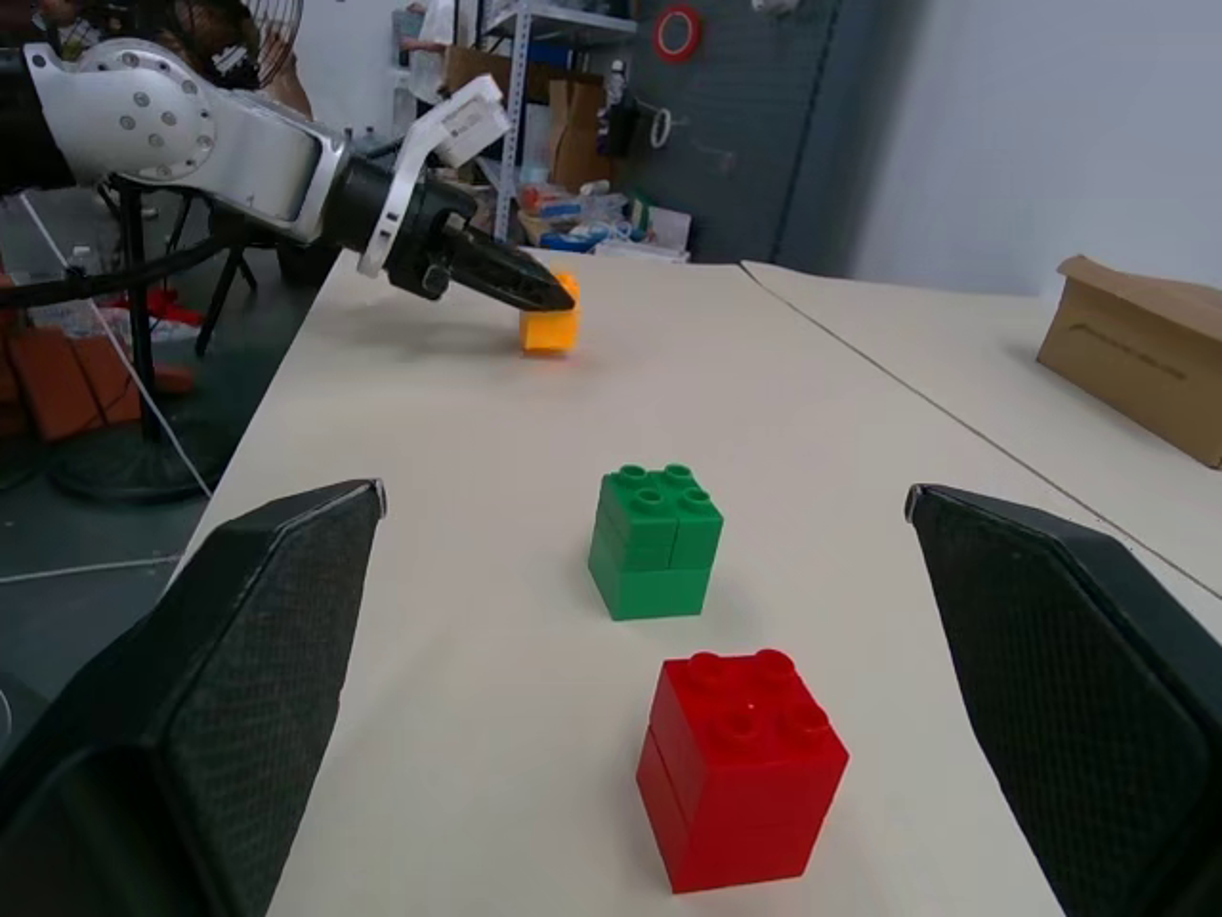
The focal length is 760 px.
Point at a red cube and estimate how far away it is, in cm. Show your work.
Position in the image: (741, 767)
Opposite edges: (727, 656), (758, 881)
Apparent span = sqrt((758 - 727)^2 + (881 - 656)^2) = 227 px
Actual span ≈ 4.8 cm
Distance = focal length * actual span / apparent span = 760 * 4.8 / 227 = 16.1 cm
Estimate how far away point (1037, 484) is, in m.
0.392
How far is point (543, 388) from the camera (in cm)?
40.8
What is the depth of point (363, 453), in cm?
31.6
